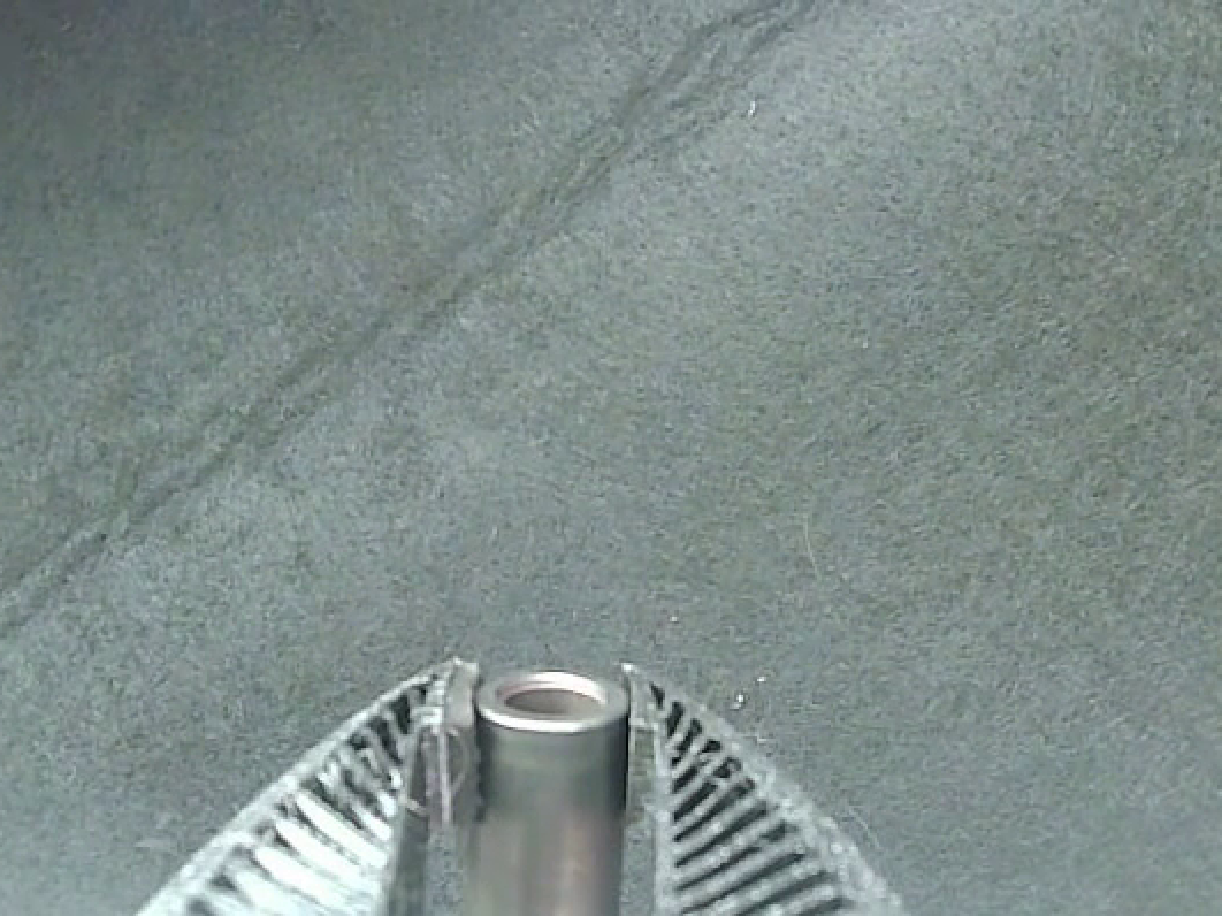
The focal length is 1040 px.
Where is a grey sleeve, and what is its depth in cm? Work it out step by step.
Location: (544, 852)
Edge pixels: (455, 836), (623, 844)
Size in the image = √((623 - 455)² + (844 - 836)²) = 168 px
Actual size ≈ 2.0 cm
Depth = focal length × actual size / size in the image = 1040 × 2.0 / 168 = 12.4 cm
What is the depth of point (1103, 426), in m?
0.192
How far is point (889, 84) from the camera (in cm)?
20.9
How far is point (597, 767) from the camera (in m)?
0.121
